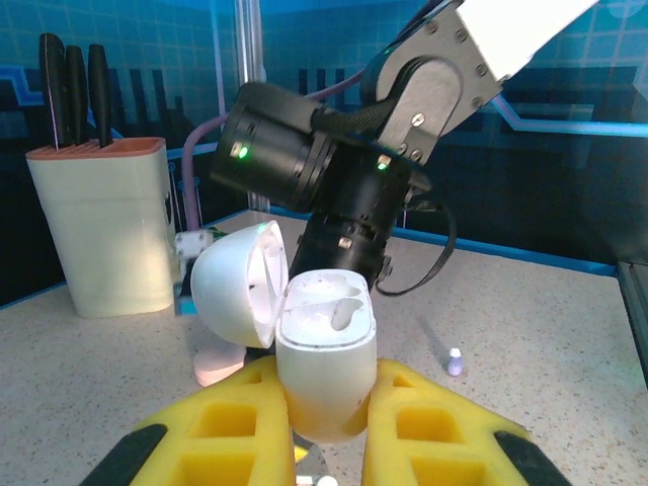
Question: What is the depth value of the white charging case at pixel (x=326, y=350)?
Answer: The camera is 0.068 m from the white charging case at pixel (x=326, y=350).

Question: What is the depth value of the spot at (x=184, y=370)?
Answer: The camera is 0.398 m from the spot at (x=184, y=370).

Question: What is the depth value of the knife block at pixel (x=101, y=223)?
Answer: The camera is 0.441 m from the knife block at pixel (x=101, y=223).

